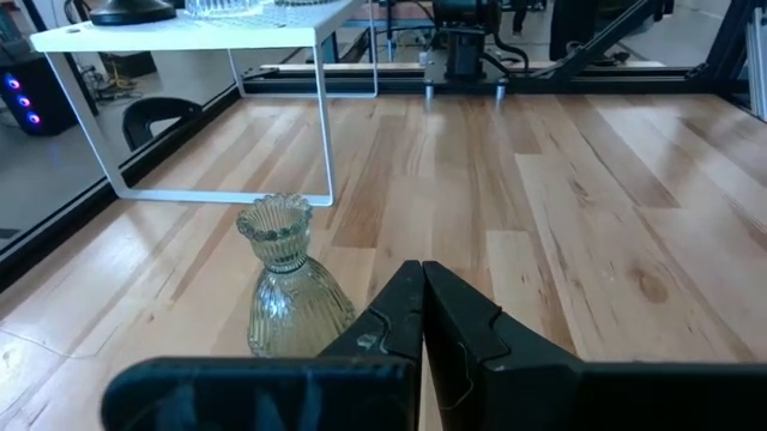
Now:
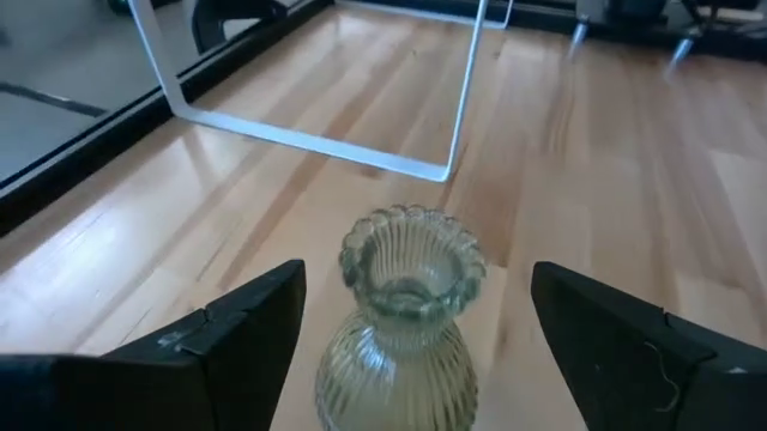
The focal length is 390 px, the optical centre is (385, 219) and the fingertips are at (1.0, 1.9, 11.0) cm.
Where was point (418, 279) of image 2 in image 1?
[281, 228]
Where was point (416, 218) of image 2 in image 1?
[278, 203]
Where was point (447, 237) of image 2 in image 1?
[294, 205]
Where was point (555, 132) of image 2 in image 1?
[411, 160]
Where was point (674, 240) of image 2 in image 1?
[486, 211]
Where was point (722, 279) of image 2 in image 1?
[513, 228]
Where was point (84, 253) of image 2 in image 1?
[59, 300]
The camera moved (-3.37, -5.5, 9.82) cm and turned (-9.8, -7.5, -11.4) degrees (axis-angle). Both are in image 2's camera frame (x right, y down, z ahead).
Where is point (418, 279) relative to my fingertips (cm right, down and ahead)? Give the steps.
In image 1: (281, 228)
Lens distortion: small
With the camera's turn undone = (281, 228) rotated by (9.8, 7.5, 11.4) degrees = (340, 146)
Parallax in y = 146 - 279 = -133 px
Pixels from centre = 146 - 219 = -73 px
Depth = (focal length * move down - pixels from centre * move ahead) / parallax = (390 * (-5.5) - (-73) * 9.82) / (-133) = (-2145 - (-716.86)) / (-133) = -1428.14 / (-133) = 10.7 cm
Right of the camera = (x - centre x) * depth / focal length = (418 - 385) * 10.7 / 390 = 0.9 cm
Down from the camera = (y - centre y) * depth / focal length = (279 - 219) * 10.7 / 390 = 1.6 cm
Offset = (right, down, depth) - fingertips = (0.9, 1.6, 10.7) - (1.0, 1.9, 11.0) = (-0.1, -0.3, -0.3) cm
Would the fingertips close on that exact spot? yes
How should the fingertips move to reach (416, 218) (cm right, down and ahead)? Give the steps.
In image 1: (278, 203)
Lens distortion: small
With the camera's turn undone = (278, 203) rotated by (9.8, 7.5, 11.4) degrees = (341, 121)
Parallax in y = 121 - 218 = -97 px
Pixels from centre = 121 - 219 = -98 px
Depth = (focal length * move down - pixels from centre * move ahead) / parallax = (390 * (-5.5) - (-98) * 9.82) / (-97) = (-2145 - (-962.36)) / (-97) = -1182.64 / (-97) = 12.2 cm
Right of the camera = (x - centre x) * depth / focal length = (416 - 385) * 12.2 / 390 = 1.0 cm
Down from the camera = (y - centre y) * depth / focal length = (218 - 219) * 12.2 / 390 = 0.0 cm
Offset = (right, down, depth) - fingertips = (1.0, 0.0, 12.2) - (1.0, 1.9, 11.0) = (0.0, -1.9, 1.2) cm
Would the fingertips close on that exact spot? no
